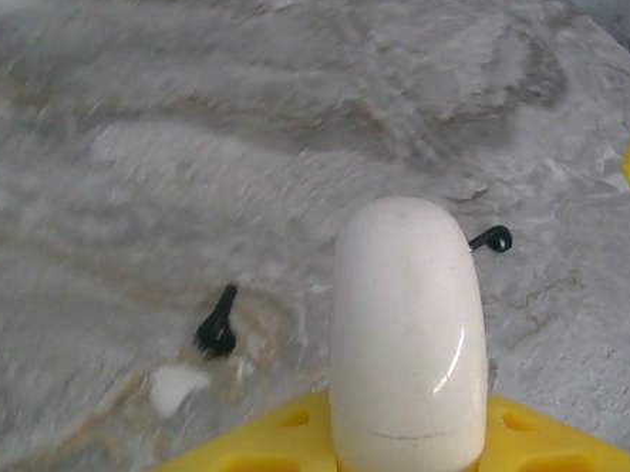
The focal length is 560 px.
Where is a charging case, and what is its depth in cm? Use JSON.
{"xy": [408, 336], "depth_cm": 6.6}
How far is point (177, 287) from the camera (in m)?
0.235
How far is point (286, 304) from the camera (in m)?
0.253
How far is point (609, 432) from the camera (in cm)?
29.3
